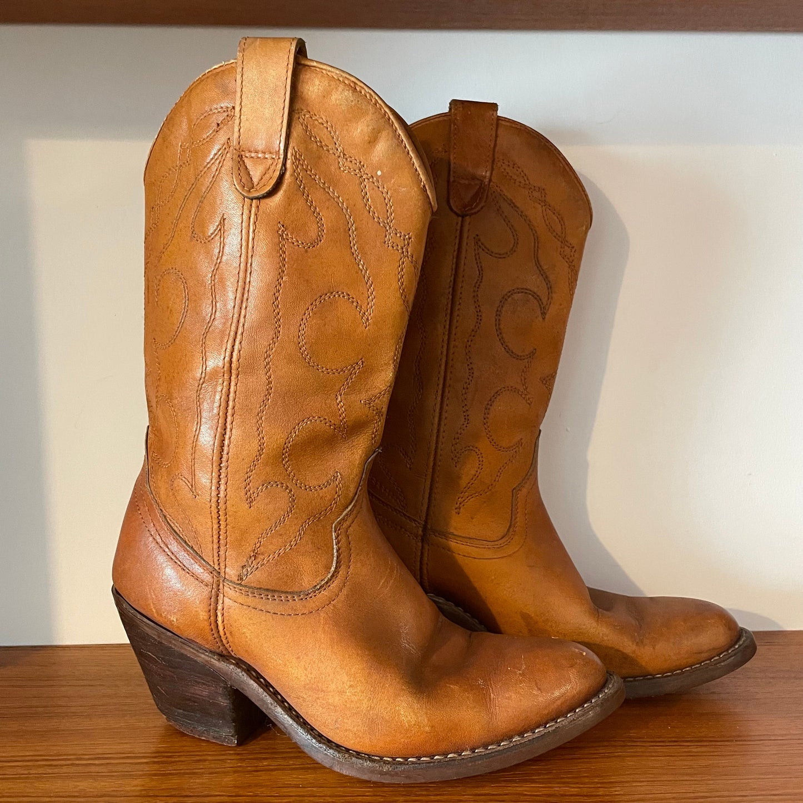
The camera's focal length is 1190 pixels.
(1) What margin of depth does the surface at <656, 517> have over the boot sole @ <260, 704> in inches? Just the number.
Solution: 8.2
(2) For this image, is the camera closer to the surface at <30, 182> or not, when compared with the surface at <275, 422>? True or false?
Solution: False
(3) What distance is there between the surface at <450, 492> and the boot sole @ <260, 704> in inches? Just the number.
Solution: 6.7
(4) In this picture, how far from the camera is the surface at <450, 492> in inches? Just the number.
Solution: 27.9
(5) In three-dimensional space, how far apart are the surface at <656, 517> and the surface at <30, 182> in inches? Just the number.
Solution: 18.6
